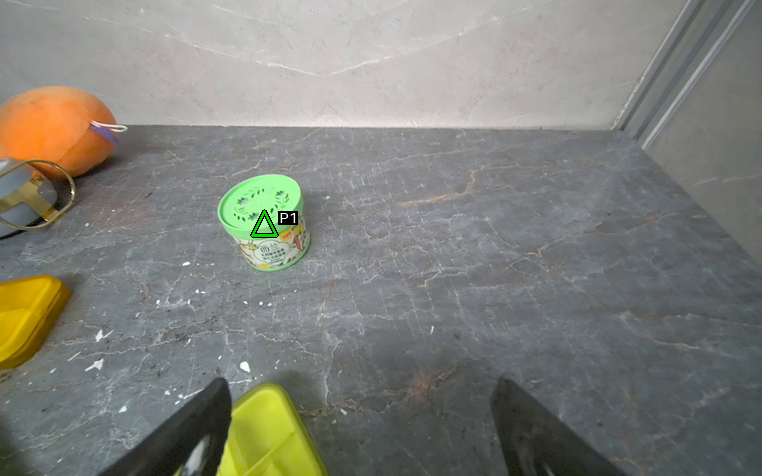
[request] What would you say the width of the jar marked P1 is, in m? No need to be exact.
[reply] 0.06
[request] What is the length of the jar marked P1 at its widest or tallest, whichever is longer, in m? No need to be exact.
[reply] 0.08
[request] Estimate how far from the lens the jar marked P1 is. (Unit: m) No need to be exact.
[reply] 0.21
